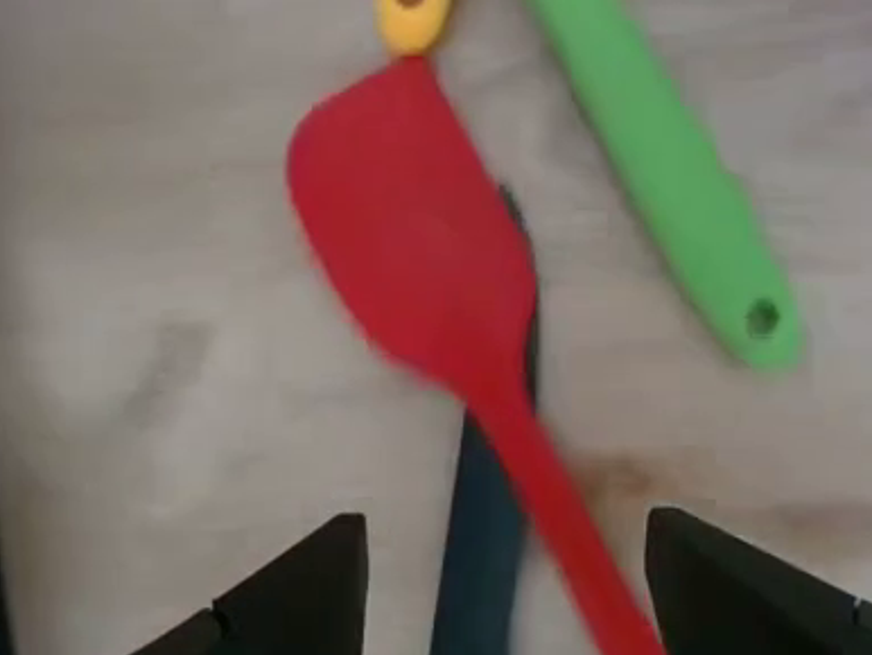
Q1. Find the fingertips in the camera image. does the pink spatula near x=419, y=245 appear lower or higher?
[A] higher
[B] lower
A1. A

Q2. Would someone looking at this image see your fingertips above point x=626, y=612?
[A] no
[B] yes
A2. B

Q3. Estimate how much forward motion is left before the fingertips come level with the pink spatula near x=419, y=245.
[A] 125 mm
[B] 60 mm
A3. B

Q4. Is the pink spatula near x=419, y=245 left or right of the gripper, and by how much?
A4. 13 mm left

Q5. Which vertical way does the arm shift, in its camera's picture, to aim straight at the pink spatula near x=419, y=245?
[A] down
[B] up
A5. B

